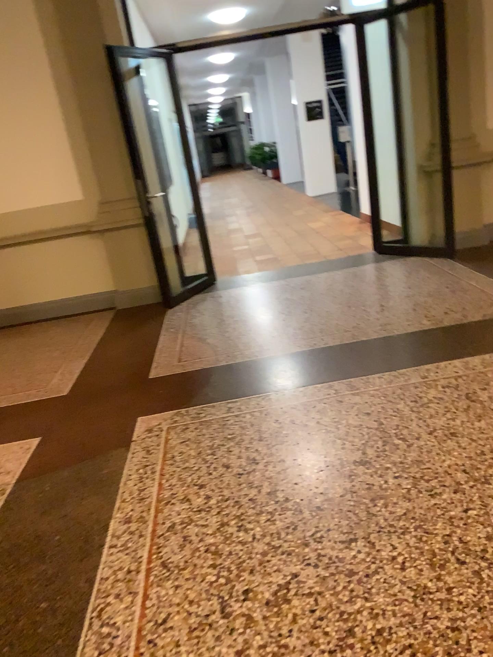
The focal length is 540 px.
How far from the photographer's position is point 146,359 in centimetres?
391

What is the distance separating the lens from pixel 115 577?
1902 mm

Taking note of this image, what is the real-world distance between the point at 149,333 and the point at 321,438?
92.5 inches

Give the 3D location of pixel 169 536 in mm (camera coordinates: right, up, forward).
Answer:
(-287, -814, 2055)

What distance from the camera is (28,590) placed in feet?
6.30

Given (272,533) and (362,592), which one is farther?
(272,533)

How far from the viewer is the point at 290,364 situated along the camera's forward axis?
132 inches

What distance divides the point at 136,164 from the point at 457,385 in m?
3.40

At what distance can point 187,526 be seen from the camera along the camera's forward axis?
2.10 meters

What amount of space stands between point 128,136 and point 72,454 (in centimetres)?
306

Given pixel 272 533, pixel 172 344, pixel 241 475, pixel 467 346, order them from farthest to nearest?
pixel 172 344, pixel 467 346, pixel 241 475, pixel 272 533

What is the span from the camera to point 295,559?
1834 millimetres

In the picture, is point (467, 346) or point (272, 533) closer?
point (272, 533)

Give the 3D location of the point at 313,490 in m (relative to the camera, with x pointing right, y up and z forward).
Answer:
(0.27, -0.68, 2.17)

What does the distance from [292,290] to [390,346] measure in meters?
1.67

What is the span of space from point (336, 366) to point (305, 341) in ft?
1.66

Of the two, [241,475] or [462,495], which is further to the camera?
[241,475]

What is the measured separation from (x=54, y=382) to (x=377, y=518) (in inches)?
102

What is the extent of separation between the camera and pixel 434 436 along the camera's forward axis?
7.77ft

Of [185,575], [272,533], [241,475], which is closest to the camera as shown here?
[185,575]

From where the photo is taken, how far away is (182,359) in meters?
3.76

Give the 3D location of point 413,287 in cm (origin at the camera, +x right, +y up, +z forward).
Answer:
(136, 27, 439)

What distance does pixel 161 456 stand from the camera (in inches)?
102
